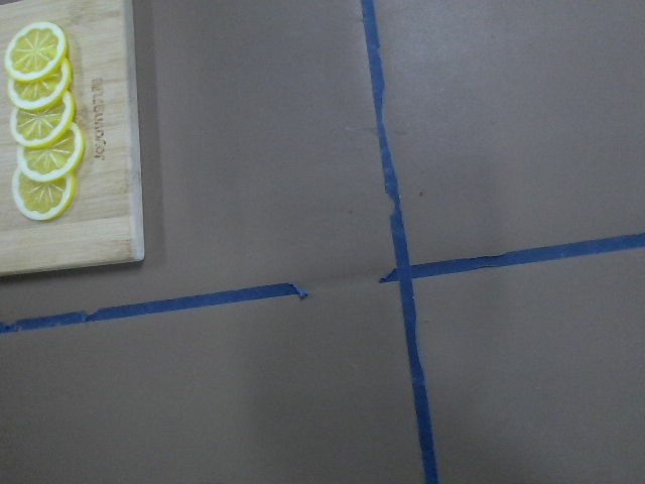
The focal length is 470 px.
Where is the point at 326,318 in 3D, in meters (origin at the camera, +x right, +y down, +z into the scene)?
(0.002, 0.060, 0.362)

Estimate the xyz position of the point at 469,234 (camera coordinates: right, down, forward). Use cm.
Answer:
(10.9, -0.5, 34.9)

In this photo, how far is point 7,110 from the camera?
40.6 centimetres

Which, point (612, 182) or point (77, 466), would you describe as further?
point (77, 466)

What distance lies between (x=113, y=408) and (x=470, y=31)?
417 millimetres

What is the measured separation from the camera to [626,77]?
0.339 meters

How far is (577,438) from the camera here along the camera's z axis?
327 millimetres

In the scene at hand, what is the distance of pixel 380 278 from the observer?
0.358m

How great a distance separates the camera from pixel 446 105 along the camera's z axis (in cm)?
35.9

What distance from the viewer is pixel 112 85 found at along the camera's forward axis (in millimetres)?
390

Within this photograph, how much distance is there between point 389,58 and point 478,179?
0.389ft

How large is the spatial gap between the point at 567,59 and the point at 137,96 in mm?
347

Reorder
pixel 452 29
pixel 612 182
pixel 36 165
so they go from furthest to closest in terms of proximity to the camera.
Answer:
1. pixel 36 165
2. pixel 452 29
3. pixel 612 182

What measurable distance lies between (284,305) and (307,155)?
121 mm

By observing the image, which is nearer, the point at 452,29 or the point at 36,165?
the point at 452,29

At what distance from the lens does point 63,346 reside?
39.7 cm

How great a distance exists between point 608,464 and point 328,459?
19.8cm

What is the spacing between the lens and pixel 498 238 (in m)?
0.345

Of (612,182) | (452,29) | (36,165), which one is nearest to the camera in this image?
(612,182)

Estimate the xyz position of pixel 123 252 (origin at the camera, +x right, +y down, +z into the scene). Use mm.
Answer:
(-162, 10, 377)

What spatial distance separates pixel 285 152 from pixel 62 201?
18.9cm

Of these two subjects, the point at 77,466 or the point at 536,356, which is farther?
the point at 77,466

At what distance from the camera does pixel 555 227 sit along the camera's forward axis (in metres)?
0.339
